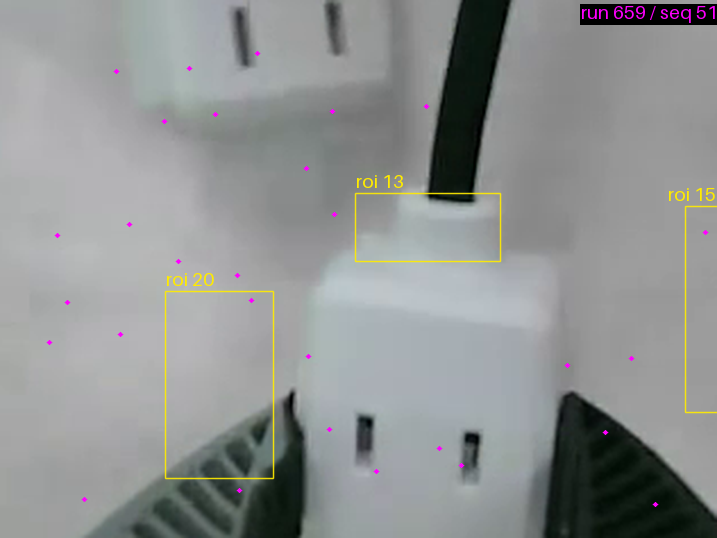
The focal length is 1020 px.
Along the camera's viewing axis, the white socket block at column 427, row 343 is 4 inches out.
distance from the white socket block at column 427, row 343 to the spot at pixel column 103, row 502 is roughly 3 inches
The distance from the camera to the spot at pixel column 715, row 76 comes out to 5 inches.
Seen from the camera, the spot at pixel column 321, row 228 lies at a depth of 6 inches.
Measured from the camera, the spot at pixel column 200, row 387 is 6 inches away.
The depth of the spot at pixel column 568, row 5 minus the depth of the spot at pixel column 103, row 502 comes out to -1 inch.
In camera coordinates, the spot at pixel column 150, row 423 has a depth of 6 inches.
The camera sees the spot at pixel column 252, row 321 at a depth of 6 inches.
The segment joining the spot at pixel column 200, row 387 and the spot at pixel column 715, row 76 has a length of 3 inches.
